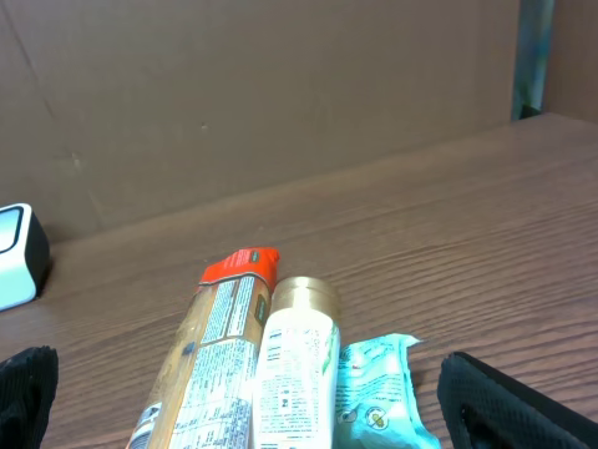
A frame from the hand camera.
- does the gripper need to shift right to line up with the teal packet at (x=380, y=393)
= yep
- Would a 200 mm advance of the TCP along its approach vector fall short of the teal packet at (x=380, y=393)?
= nope
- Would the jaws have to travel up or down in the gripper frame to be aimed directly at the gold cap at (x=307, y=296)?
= down
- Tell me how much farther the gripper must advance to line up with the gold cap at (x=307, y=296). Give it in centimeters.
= 14.8
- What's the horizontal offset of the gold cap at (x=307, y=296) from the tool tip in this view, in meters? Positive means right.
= +0.037
